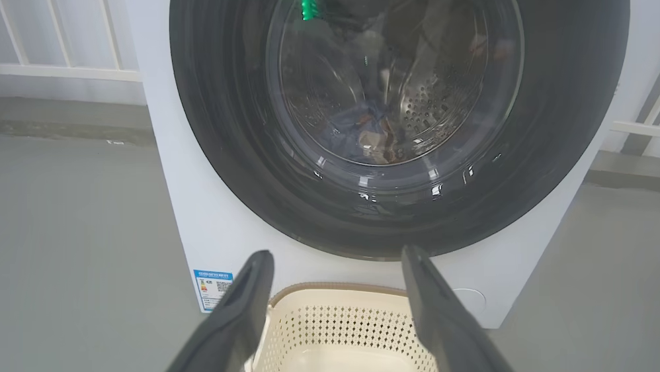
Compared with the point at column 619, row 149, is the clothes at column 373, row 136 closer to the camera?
yes
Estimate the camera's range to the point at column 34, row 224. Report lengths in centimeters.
80.4 cm
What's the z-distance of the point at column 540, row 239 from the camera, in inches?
18.7 in
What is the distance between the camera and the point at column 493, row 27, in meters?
0.339 m
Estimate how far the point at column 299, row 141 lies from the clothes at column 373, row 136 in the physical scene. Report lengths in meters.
0.097 m
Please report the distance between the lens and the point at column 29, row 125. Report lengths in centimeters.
111.1 cm
